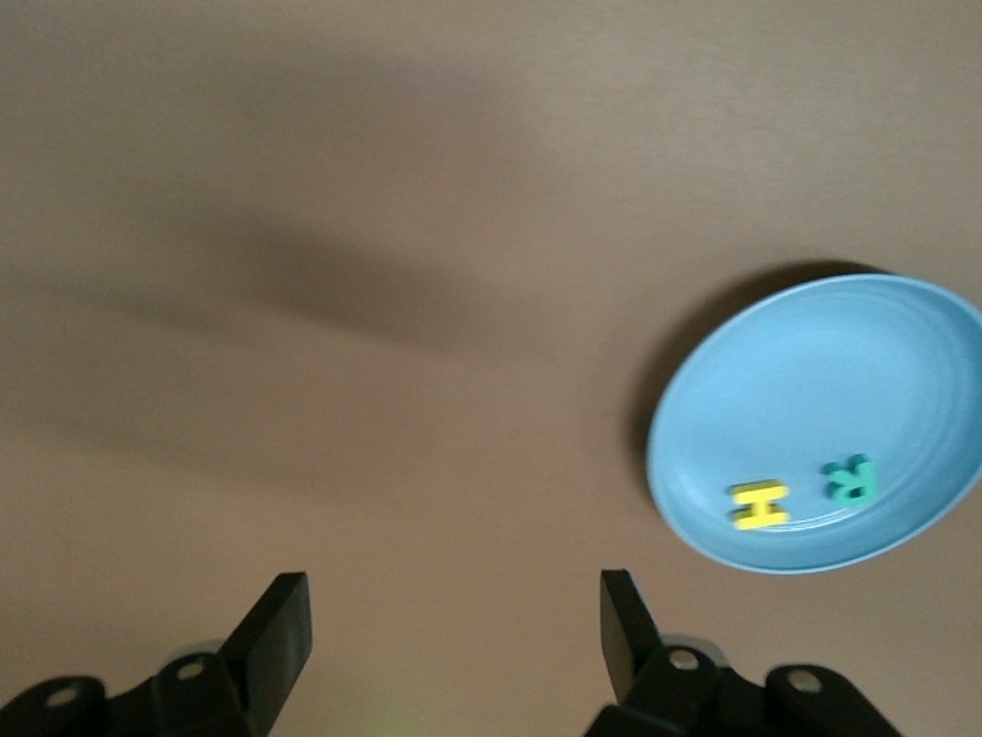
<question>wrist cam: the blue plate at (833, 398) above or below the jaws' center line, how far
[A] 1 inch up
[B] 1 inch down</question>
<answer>A</answer>
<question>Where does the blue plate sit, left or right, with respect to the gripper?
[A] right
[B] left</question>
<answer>A</answer>
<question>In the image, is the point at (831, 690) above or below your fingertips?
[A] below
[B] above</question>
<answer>A</answer>
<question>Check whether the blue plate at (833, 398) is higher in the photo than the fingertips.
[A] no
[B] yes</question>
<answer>B</answer>
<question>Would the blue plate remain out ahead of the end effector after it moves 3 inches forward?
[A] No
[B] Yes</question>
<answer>B</answer>
